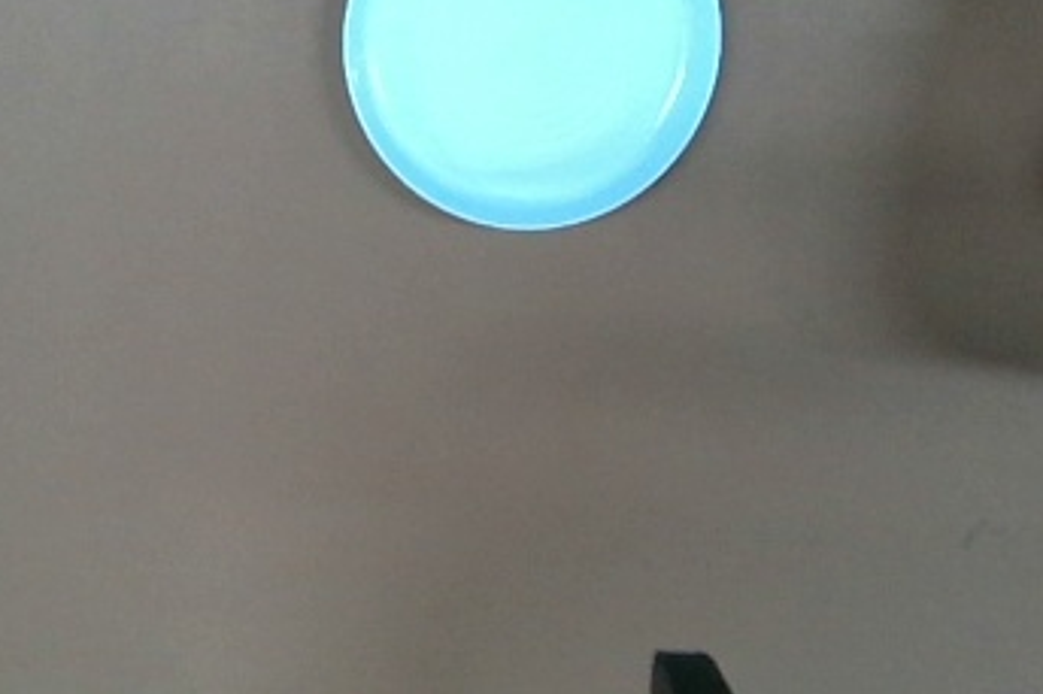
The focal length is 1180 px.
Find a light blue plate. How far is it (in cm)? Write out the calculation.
Location: (532, 46)
Endpoints: (344, 39), (720, 39)
Size in pixels = 720 − 344 = 376 px
True size ≈ 18.6 cm
Distance from the camera = focal length × true size ÷ size in pixels = 1180 × 18.6 ÷ 376 = 58.4 cm
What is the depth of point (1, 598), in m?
0.68
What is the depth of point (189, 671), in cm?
68.6
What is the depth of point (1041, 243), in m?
0.61
